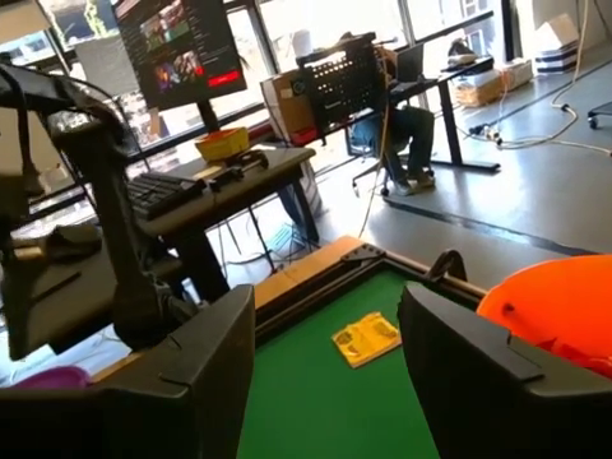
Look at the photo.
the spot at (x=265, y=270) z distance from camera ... 274.9 centimetres.
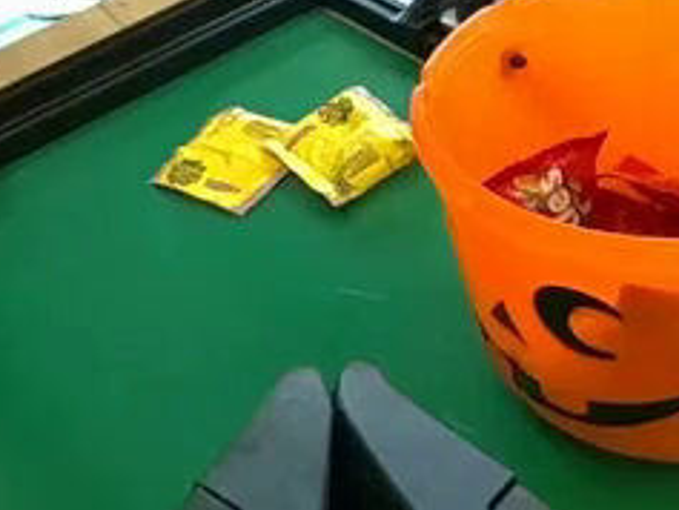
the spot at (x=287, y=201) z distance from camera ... 53.0 centimetres.
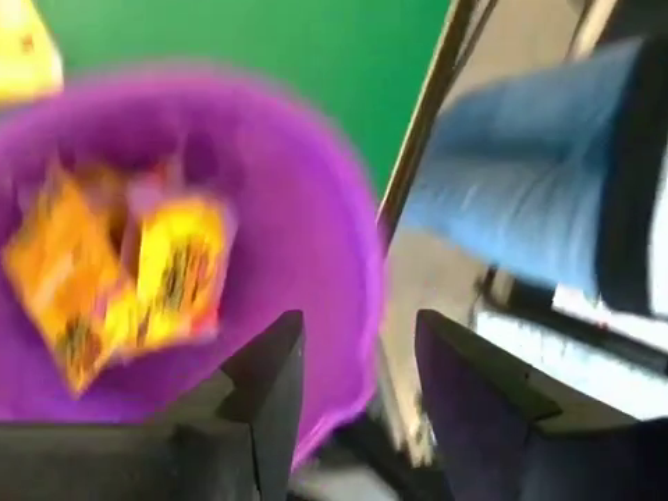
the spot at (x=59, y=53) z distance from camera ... 21.8 centimetres.
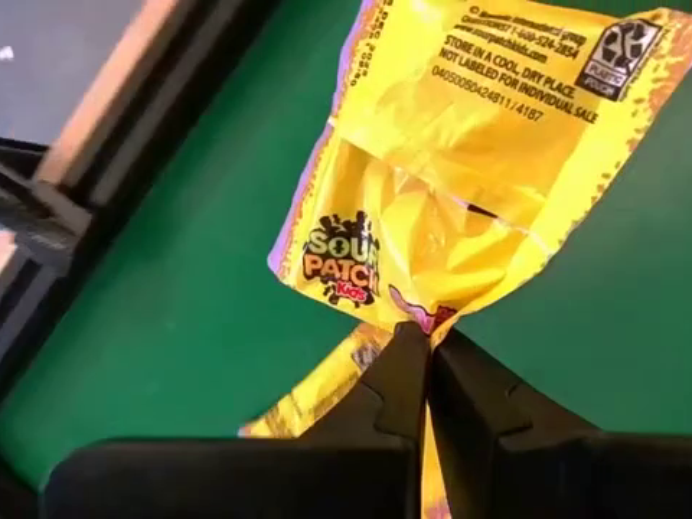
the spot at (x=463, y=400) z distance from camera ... 7.2 centimetres.
